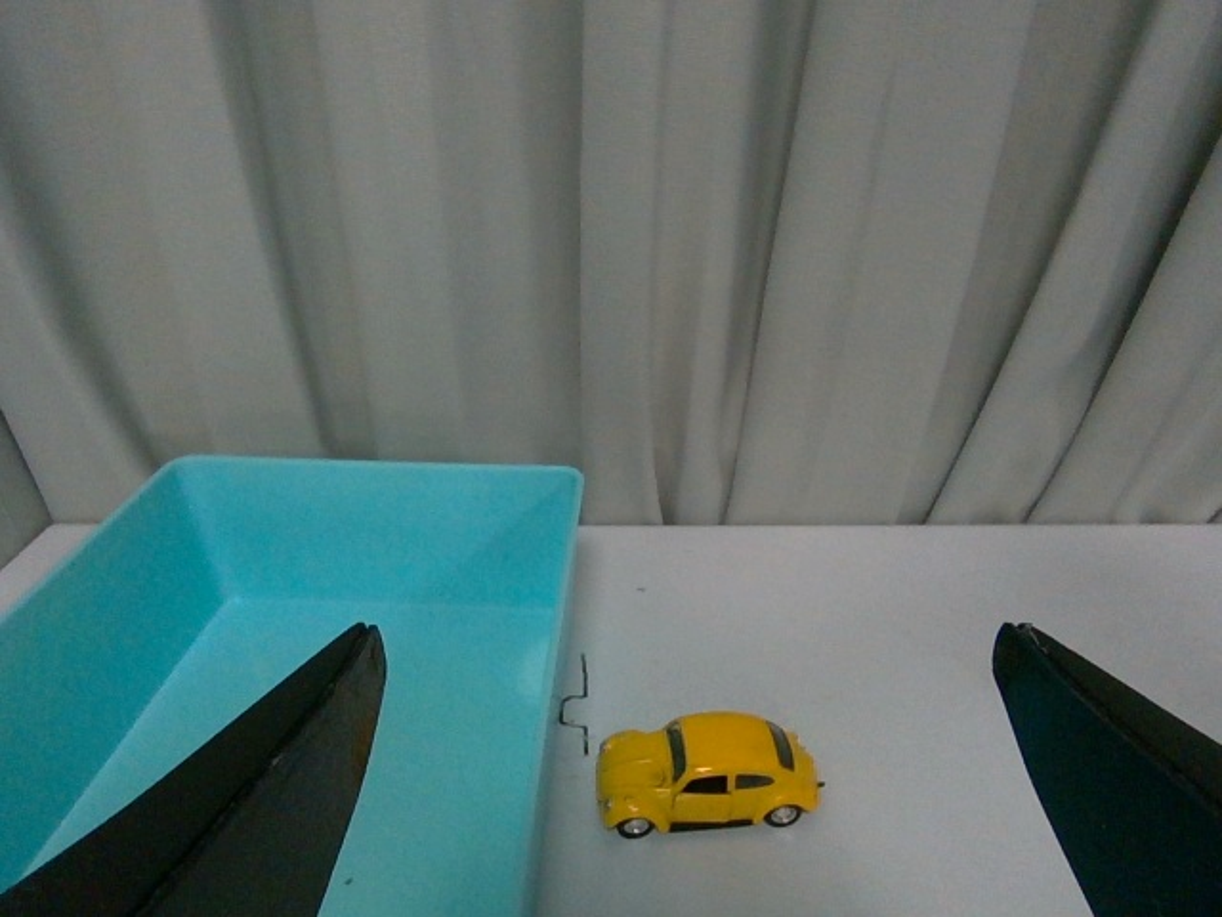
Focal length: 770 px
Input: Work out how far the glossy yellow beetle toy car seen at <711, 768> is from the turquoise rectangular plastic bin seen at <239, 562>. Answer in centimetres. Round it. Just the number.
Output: 32
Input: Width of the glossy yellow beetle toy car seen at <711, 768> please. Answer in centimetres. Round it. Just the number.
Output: 5
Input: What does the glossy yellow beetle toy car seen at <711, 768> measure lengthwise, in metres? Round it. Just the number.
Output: 0.10
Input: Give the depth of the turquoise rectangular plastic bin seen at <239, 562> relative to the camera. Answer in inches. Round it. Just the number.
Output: 19
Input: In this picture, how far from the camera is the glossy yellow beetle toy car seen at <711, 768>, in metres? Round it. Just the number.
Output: 0.34
